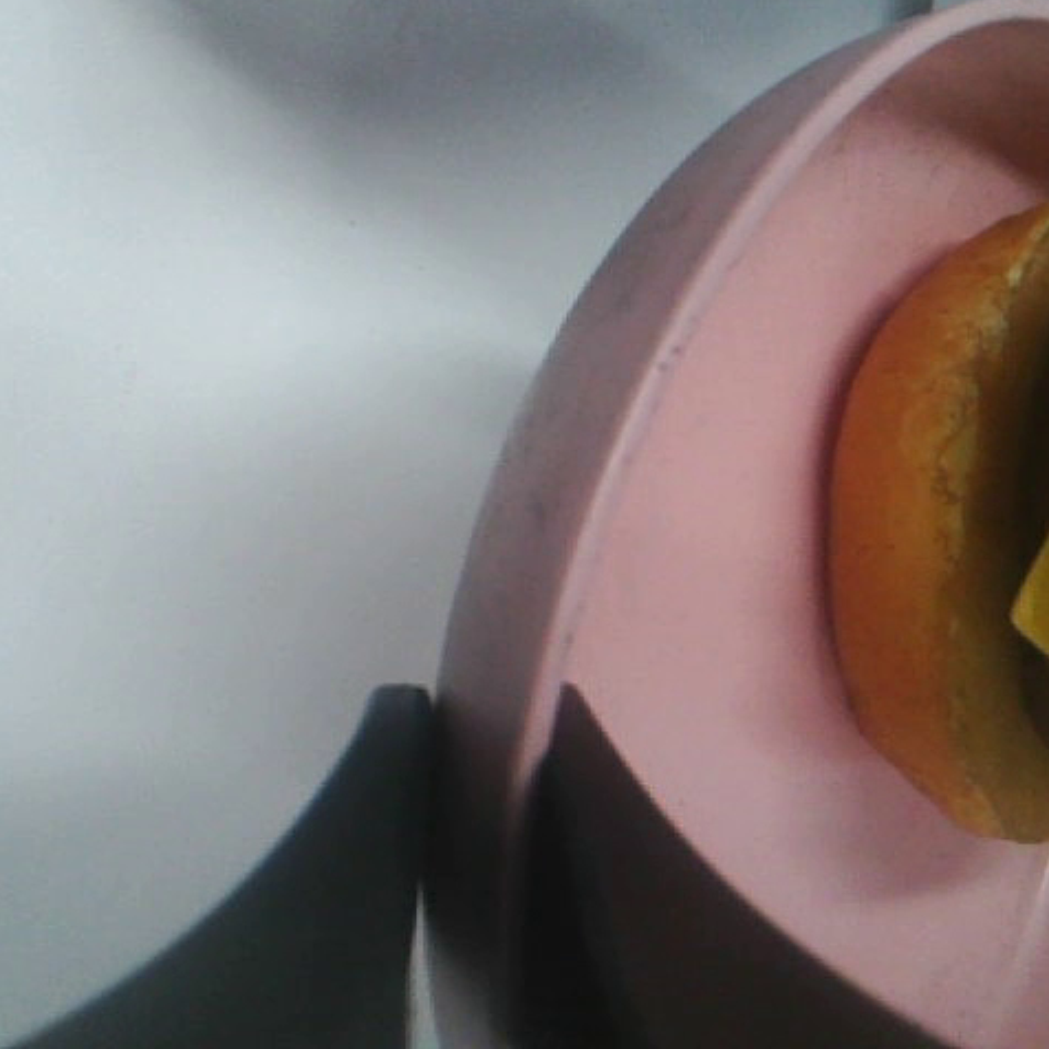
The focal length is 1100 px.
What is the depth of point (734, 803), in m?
0.15
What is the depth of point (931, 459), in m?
0.15
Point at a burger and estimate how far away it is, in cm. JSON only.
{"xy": [966, 587], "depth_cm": 14.8}
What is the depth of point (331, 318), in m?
0.26
